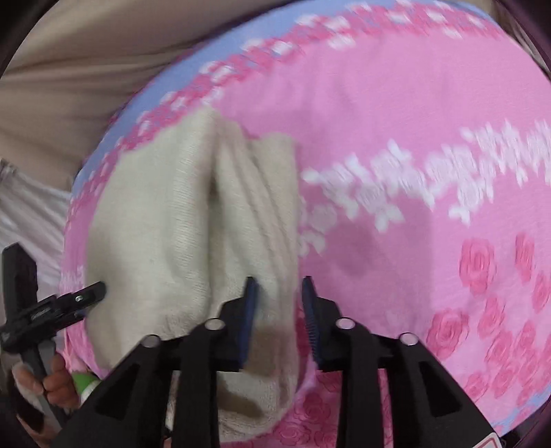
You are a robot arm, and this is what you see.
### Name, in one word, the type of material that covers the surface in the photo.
fabric

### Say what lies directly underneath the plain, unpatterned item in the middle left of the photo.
pink floral sheet

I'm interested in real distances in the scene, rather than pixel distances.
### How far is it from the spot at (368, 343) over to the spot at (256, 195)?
Approximately 10.6 cm.

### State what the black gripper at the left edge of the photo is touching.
folded greyish-beige cloth

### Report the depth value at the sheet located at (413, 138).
Approximately 13.3 cm.

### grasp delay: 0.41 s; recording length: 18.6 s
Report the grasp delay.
0.41 s

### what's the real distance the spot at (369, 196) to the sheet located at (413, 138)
Approximately 6.6 cm.

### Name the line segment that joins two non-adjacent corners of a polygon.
a diagonal

